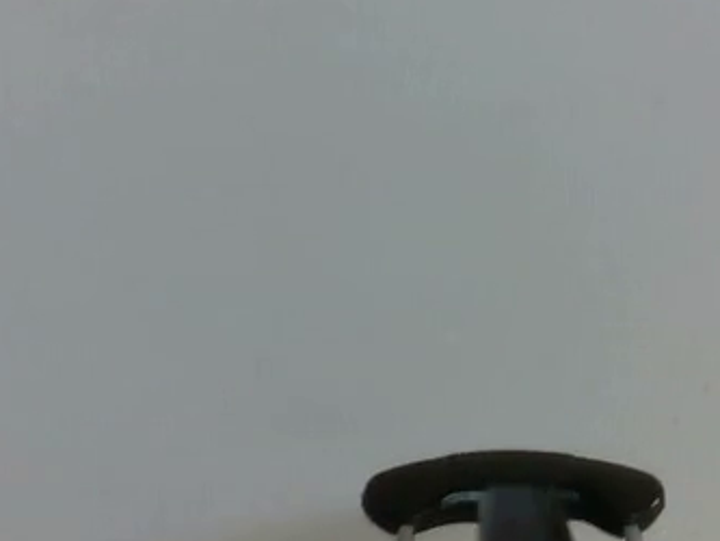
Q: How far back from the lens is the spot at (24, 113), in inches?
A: 13.9
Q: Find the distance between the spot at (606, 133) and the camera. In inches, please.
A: 16.4
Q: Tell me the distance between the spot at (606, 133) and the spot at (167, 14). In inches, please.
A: 5.9
